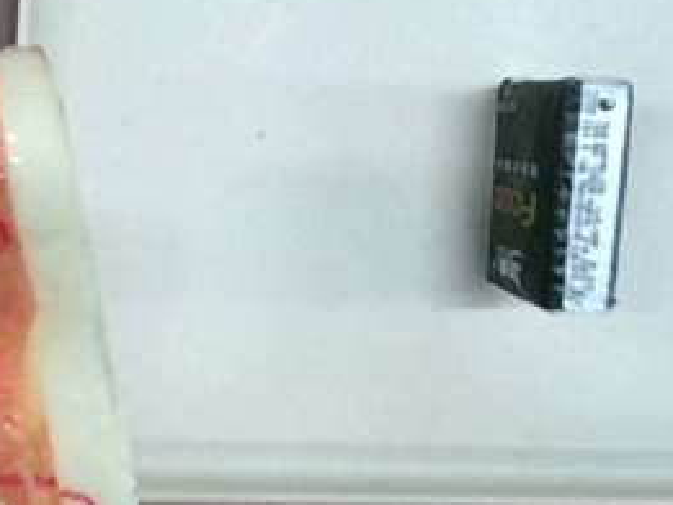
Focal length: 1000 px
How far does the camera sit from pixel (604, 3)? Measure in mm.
366 millimetres
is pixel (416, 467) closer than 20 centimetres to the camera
no
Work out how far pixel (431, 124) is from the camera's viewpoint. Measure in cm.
35.8 centimetres
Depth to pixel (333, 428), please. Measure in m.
0.367 metres
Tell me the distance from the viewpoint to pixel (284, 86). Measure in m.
0.344 metres
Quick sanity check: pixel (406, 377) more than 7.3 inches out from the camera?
yes
